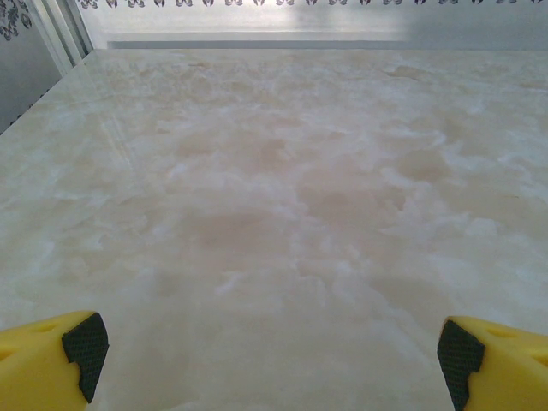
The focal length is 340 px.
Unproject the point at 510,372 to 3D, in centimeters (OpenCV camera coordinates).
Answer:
(4.9, 3.3, 6.8)

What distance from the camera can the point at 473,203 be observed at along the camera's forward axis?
0.214 metres

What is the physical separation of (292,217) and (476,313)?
0.110 m

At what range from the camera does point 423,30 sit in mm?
385

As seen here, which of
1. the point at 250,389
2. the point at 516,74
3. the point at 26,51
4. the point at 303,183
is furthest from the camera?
the point at 26,51

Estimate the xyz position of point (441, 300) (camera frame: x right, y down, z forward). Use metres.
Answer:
(0.088, 0.047, 0.170)

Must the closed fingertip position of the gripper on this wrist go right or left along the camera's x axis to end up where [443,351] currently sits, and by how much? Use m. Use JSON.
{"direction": "right", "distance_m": 0.048}

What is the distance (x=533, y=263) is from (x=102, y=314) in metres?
0.233

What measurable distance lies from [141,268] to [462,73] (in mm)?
343

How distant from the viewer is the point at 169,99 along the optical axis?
32.2 centimetres

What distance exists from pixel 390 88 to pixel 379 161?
11.1 centimetres

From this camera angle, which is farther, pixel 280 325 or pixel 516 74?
pixel 516 74

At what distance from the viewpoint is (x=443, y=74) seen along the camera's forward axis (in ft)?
1.085

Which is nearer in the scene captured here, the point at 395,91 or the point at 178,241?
the point at 178,241

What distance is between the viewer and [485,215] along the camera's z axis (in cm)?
20.6

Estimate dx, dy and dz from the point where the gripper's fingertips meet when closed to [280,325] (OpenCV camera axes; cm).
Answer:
(0.5, 2.3, 7.2)

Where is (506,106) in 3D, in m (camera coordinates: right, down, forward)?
(0.205, -0.088, 0.287)

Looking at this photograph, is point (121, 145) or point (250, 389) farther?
point (121, 145)

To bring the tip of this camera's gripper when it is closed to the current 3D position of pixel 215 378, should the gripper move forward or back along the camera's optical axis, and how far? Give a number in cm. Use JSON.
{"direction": "forward", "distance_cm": 5.6}

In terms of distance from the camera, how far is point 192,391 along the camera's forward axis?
14.7 cm

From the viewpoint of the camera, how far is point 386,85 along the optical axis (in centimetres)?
32.0

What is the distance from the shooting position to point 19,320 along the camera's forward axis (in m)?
0.173

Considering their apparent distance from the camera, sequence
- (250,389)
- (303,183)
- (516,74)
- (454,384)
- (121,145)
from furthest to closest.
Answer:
1. (516,74)
2. (121,145)
3. (303,183)
4. (250,389)
5. (454,384)

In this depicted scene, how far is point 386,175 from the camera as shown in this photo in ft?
0.769

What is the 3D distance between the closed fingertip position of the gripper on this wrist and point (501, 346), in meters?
0.054

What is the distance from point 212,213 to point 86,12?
1.194ft

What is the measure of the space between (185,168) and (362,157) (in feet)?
0.431
